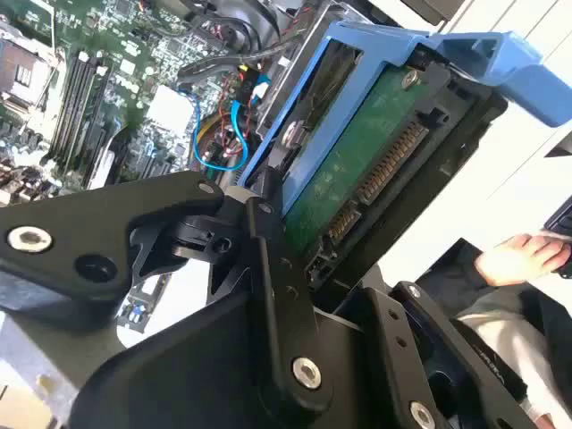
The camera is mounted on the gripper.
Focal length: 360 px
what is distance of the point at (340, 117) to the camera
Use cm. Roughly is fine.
The distance between the lens and the point at (340, 117) is 13cm.

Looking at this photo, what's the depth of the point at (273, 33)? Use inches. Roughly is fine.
From the viewpoint of this photo, the point at (273, 33) is 15in away.

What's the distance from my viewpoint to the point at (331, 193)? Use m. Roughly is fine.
The depth of the point at (331, 193) is 0.12m.

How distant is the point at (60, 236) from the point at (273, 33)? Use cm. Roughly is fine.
Going straight from the point at (273, 33) to the point at (60, 236) covers 37cm.

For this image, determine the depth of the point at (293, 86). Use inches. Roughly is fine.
The camera is separated from the point at (293, 86) by 11in.

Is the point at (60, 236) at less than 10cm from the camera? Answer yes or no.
Yes

